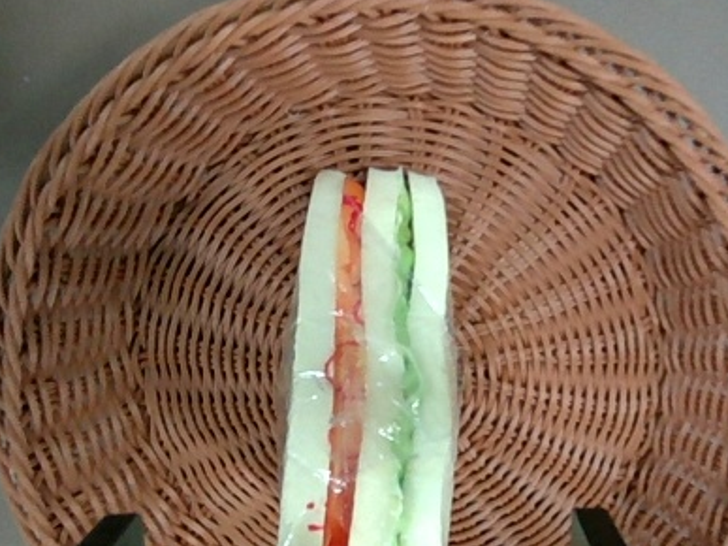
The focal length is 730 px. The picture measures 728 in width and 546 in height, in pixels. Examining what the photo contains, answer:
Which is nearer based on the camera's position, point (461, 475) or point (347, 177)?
point (347, 177)

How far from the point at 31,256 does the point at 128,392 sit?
0.075m

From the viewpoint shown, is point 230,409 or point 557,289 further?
point 230,409

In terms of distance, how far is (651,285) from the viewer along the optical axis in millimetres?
279

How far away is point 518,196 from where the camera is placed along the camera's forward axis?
278 millimetres

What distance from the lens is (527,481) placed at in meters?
0.295

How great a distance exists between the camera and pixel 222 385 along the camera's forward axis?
1.019ft

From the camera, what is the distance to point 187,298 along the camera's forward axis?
0.307 m

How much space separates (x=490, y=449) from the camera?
0.969 ft

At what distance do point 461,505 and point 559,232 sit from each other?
12.1cm

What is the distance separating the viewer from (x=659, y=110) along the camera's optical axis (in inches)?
9.02

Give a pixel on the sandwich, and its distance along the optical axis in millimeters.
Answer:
(367, 386), 218 millimeters

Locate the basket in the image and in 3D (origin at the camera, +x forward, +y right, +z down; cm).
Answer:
[640,292], at (27.9, 11.0, 0.8)

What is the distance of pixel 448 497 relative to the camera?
0.214 m

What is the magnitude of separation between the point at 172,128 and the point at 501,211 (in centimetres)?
12.4

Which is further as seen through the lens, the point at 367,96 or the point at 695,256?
the point at 367,96

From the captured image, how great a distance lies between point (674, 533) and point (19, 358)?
0.254m

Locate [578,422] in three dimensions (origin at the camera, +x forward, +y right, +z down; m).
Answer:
(0.287, 0.087, 0.061)

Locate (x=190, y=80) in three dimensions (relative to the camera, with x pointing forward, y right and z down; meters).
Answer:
(0.256, -0.058, -0.065)
